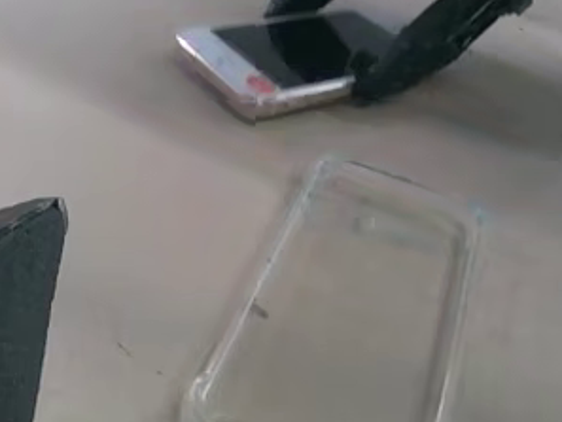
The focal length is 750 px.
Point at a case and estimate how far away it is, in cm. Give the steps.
Pixel: (332, 352)
Edges: (237, 303), (452, 398)
Span in pixels = √((452 - 237)² + (398 - 303)²) = 235 px
Real span ≈ 5.6 cm
Depth = focal length × real span / span in pixels = 750 × 5.6 / 235 = 17.9 cm
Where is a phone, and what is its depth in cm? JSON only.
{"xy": [282, 53], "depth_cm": 28.1}
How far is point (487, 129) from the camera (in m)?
0.28
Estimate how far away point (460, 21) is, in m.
0.28
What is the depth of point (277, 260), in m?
0.20
